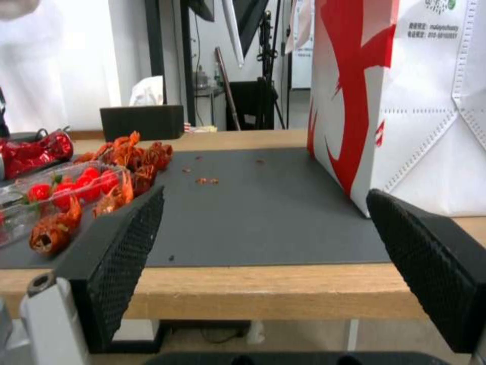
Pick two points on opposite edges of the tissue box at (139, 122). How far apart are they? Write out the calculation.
Actual size ≈ 24.1 cm
Edge pixels: (102, 124), (183, 121)
Size in the image = sqrt((183 - 102)^2 + (124 - 121)^2) = 81 px
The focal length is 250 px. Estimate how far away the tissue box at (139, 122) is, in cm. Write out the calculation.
Distance = focal length * actual size / size in the image = 250 * 24.1 / 81 = 74.4 cm
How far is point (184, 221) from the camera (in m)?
0.309
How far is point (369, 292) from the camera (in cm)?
19.9
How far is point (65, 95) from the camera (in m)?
0.805
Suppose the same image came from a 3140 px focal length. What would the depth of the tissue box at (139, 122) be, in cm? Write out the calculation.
Distance = focal length * actual size / size in the image = 3140 * 24.1 / 81 = 934.2 cm
